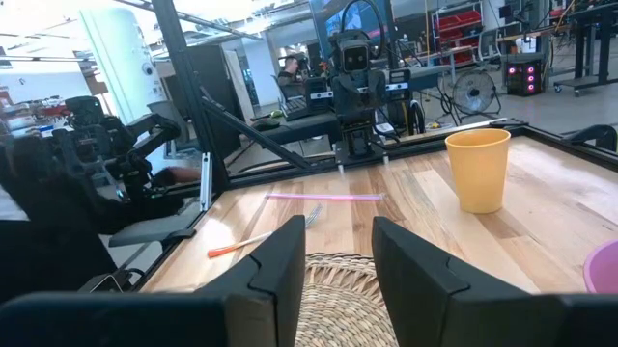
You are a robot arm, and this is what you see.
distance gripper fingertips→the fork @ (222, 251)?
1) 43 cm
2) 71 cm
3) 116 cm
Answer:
1
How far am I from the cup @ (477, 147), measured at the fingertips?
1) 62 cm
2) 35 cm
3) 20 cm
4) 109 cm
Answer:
2
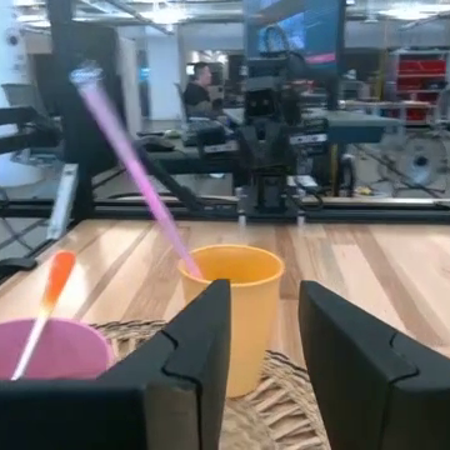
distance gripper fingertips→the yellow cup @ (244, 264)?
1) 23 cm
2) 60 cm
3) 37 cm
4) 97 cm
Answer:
1
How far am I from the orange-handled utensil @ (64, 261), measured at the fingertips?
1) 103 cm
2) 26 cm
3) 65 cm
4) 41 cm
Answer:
2
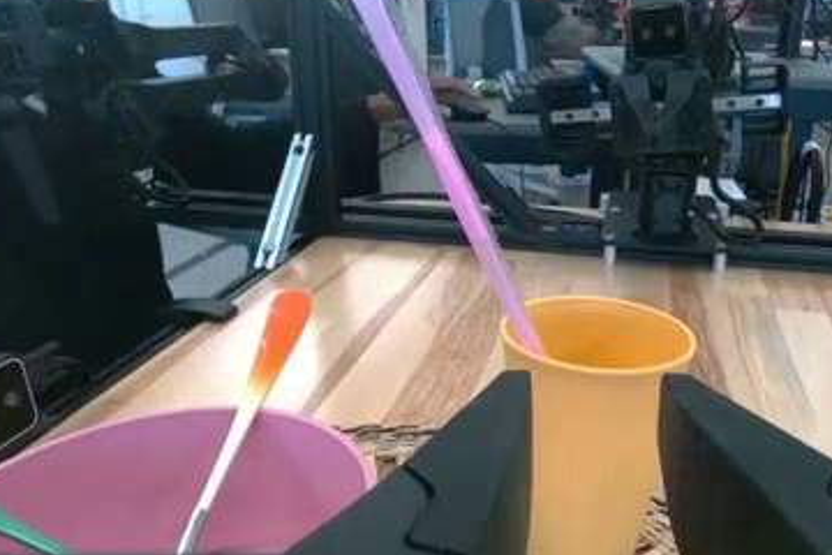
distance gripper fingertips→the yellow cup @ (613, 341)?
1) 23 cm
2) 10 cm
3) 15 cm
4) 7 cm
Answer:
1
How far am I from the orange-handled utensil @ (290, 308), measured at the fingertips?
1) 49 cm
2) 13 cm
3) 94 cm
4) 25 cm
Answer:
4
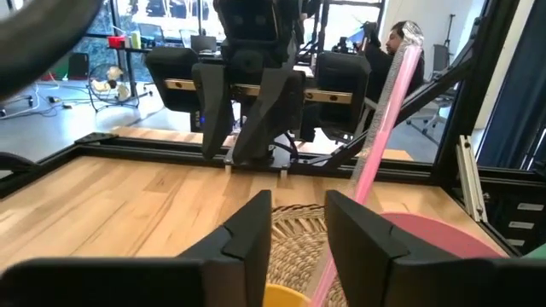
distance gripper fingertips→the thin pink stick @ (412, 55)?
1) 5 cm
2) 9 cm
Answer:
2
